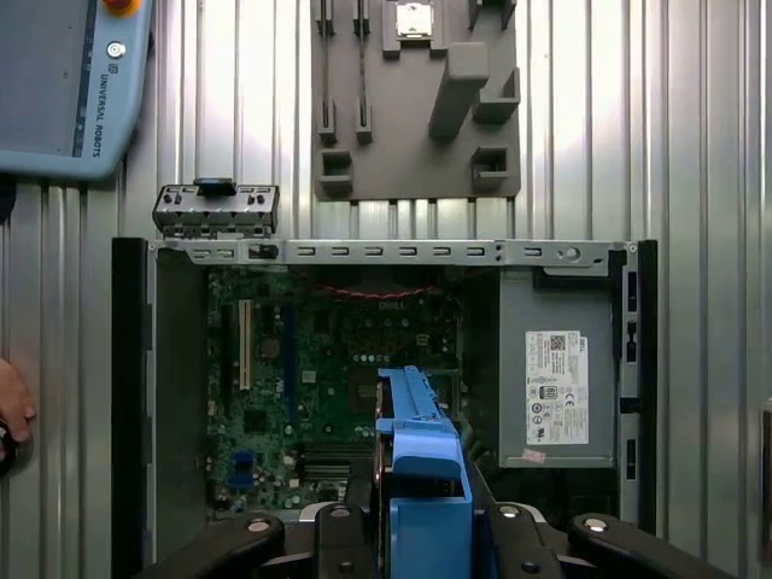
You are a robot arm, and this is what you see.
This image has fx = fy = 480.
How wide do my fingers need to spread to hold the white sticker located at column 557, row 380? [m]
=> about 0.043 metres
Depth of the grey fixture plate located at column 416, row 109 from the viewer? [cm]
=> about 47.9 centimetres
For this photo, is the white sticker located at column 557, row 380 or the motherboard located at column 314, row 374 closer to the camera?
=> the white sticker
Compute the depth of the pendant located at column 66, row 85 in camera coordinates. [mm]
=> about 455 millimetres
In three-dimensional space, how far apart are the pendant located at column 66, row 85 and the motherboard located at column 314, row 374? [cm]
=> about 36.8 centimetres
